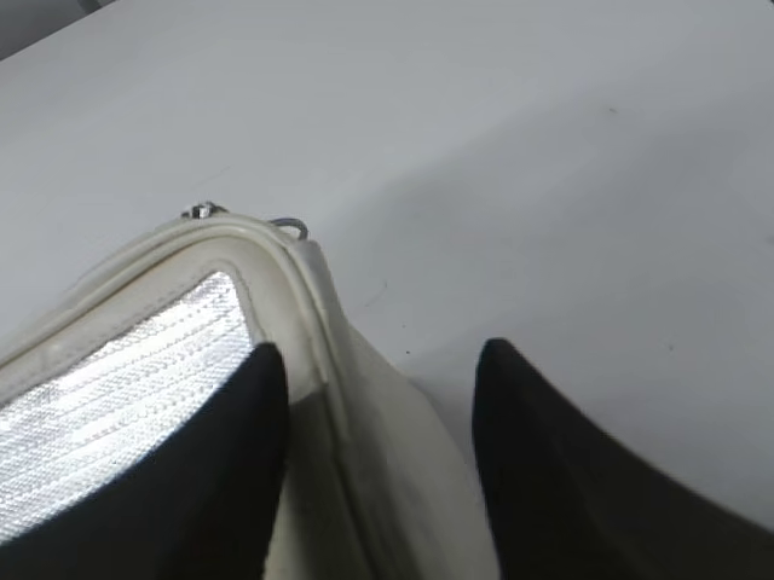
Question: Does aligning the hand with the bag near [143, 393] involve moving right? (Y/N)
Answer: N.

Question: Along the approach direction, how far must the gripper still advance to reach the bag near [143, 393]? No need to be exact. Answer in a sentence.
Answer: The remaining forward travel before the fingers are even with the bag near [143, 393] is 21 mm.

